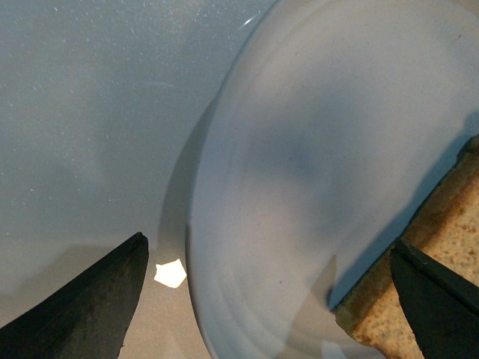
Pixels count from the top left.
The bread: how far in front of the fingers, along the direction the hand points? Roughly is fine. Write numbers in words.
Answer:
twenty-one millimetres
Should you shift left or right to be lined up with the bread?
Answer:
right
